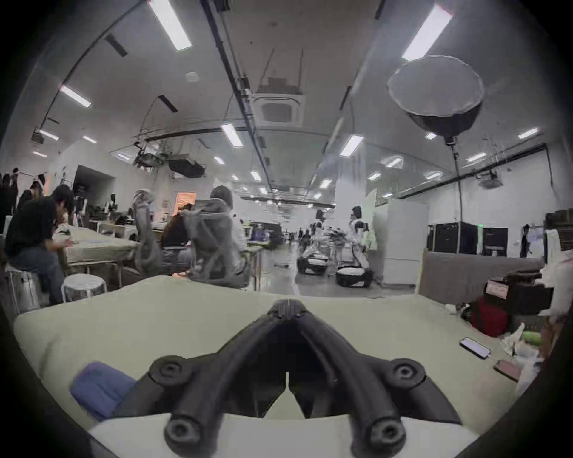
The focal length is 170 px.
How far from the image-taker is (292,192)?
7996 mm

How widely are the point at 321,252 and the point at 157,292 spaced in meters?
3.886

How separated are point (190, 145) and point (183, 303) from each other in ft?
25.659

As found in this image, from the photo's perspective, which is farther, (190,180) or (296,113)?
(190,180)

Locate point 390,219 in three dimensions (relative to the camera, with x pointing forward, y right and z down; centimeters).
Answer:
(289.9, 200.0, -19.7)

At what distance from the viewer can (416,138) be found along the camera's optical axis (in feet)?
15.035

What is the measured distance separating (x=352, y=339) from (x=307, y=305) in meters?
0.369

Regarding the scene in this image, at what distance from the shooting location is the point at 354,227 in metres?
2.997

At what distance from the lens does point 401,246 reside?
2842mm

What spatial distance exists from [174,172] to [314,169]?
6.571 meters

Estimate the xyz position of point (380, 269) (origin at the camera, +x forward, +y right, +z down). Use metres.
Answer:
(3.020, 1.875, 0.813)

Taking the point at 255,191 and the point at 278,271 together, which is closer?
the point at 278,271

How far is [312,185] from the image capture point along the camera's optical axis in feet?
26.232

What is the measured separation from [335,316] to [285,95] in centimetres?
325.2

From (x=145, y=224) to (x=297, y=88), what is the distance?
3.144 meters

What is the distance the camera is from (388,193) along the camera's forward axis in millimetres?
6749

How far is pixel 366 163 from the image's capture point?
5.859 meters

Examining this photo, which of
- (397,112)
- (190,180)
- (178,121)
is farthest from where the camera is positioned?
(190,180)

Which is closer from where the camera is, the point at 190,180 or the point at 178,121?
the point at 178,121

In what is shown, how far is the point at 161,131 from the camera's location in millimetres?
5093

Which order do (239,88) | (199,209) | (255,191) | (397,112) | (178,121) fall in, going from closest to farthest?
(199,209), (239,88), (397,112), (178,121), (255,191)

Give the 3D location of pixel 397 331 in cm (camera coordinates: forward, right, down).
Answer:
(55.0, 47.8, 44.5)

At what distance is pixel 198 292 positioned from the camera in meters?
0.836
